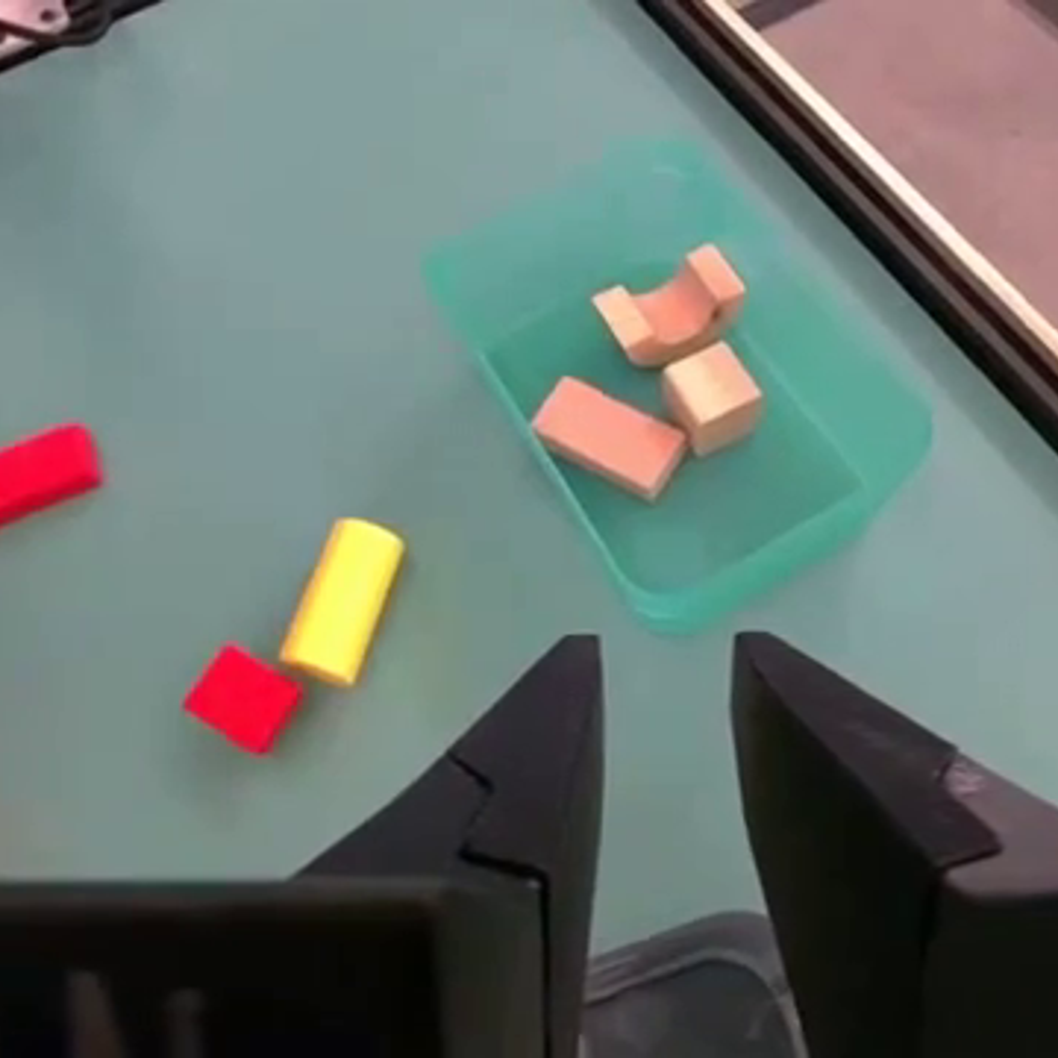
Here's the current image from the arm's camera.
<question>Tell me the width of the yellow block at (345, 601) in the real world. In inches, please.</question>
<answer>Roughly 1.2 inches.</answer>
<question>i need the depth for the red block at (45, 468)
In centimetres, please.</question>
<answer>Maybe 42.5 centimetres.</answer>
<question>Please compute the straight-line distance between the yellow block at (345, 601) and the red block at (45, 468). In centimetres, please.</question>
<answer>roughly 16.8 centimetres</answer>
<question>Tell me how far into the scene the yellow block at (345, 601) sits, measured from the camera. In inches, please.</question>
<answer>Roughly 14.6 inches.</answer>
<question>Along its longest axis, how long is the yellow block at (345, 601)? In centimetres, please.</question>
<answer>It's 6.3 centimetres long.</answer>
